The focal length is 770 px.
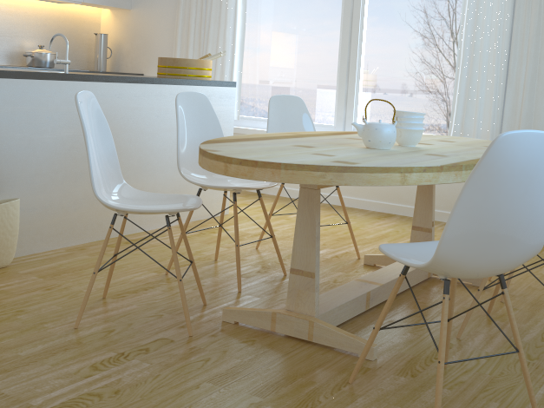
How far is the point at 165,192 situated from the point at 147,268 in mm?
1067

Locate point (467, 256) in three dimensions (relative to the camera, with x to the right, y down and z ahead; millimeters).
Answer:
(564, 151, 2226)

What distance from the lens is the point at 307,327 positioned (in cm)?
298

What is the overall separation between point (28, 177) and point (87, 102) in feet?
3.51

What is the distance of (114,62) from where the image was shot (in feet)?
24.2

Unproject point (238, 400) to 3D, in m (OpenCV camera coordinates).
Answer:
(-0.10, 0.60, 2.45)

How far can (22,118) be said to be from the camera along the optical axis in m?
3.90

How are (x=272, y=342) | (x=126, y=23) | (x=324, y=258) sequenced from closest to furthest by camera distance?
(x=272, y=342) < (x=324, y=258) < (x=126, y=23)

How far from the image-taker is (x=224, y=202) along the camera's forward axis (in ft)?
13.2

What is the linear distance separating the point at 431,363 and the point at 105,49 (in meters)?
5.26

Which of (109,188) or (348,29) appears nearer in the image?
(109,188)

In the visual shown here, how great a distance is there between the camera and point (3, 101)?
3.79m

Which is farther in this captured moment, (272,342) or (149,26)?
(149,26)

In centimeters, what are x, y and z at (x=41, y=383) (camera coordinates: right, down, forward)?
(-72, 56, 250)

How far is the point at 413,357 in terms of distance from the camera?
2907mm

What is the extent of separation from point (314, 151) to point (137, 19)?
4.72m

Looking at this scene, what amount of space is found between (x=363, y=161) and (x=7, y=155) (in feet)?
6.59

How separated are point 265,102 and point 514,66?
2.21 metres

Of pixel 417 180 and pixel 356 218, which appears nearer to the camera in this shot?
pixel 417 180

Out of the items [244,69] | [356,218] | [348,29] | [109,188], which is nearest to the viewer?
[109,188]

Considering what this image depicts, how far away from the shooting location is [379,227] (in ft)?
17.7

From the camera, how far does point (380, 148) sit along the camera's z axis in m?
3.20

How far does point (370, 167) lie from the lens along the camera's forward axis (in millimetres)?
2558
